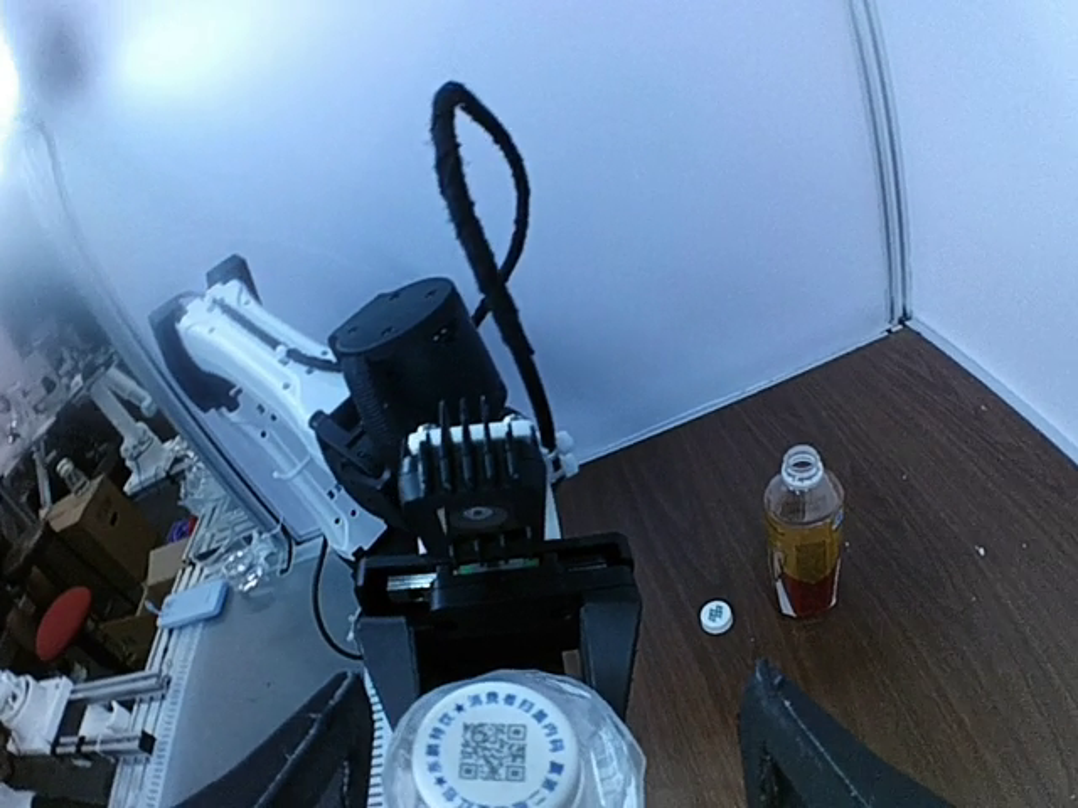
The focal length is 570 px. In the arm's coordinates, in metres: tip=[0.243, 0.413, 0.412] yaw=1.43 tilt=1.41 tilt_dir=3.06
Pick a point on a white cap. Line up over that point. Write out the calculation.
White cap: at (496, 744)
Spot straight below the gripper: (556, 706)
Gap right in the image ≈ -0.009 m
Gap up in the image ≈ -0.008 m
Image right, in the arm's axes = (cos(yaw), sin(yaw)) = (cos(1.43), sin(1.43)) = (0.140, 0.990)
Image up, in the arm's axes = (-sin(yaw), cos(yaw)) = (-0.990, 0.140)
Move = gap right × image right + gap up × image up = -0.009 × (0.140, 0.990) + (-0.008) × (-0.990, 0.140) = (0.007, -0.010) m
Target = tip + move = (0.243, 0.413) + (0.007, -0.010) = (0.250, 0.403) m
Distance to move = √(0.007² + (-0.010)²) = 0.012 m
Lined up before moving (within 0.02 m)? 0.012 < 0.02, so yes
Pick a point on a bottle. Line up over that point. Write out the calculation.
Bottle: at (802, 497)
Spot straight below the gripper: (556, 706)
Gap right in the image ≈ 0.117 m
Gap up in the image ≈ 0.240 m
Image right, in the arm's axes = (cos(yaw), sin(yaw)) = (cos(1.43), sin(1.43)) = (0.140, 0.990)
Image up, in the arm's axes = (-sin(yaw), cos(yaw)) = (-0.990, 0.140)
Move = gap right × image right + gap up × image up = 0.117 × (0.140, 0.990) + 0.240 × (-0.990, 0.140) = (-0.221, 0.149) m
Target = tip + move = (0.243, 0.413) + (-0.221, 0.149) = (0.022, 0.562) m
Distance to move = √((-0.221)² + 0.149²) = 0.267 m
Lined up before moving (within 0.02 m)? 0.267 ≥ 0.02, so no
